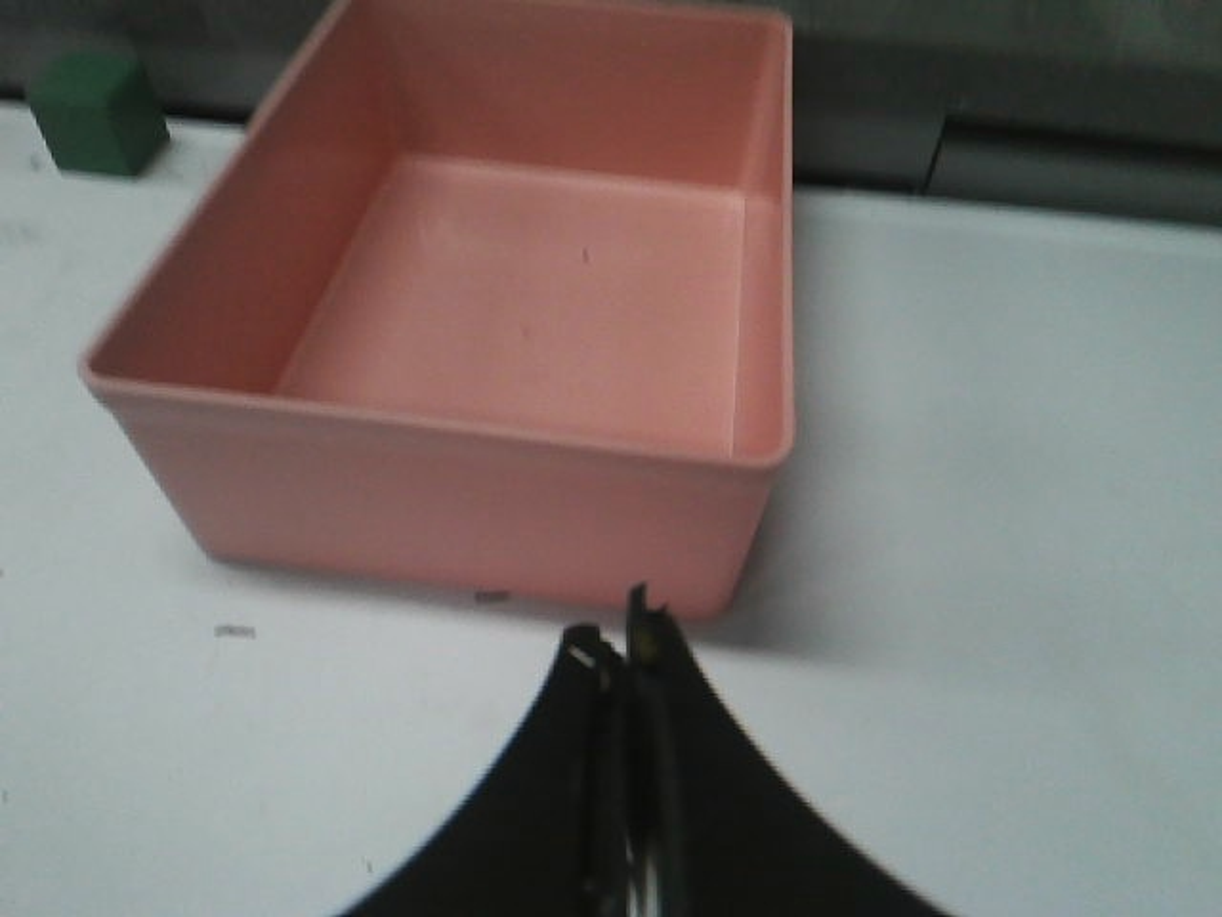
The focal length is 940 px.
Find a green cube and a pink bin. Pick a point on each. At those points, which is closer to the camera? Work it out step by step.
Green cube: at (96, 106), depth ≈ 53.3 cm
Pink bin: at (461, 339), depth ≈ 48.2 cm
Depths: 48.2 < 53.3
Closer to the camera: pink bin
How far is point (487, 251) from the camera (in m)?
0.531
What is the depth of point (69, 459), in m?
0.422
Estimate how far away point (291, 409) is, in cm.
30.5
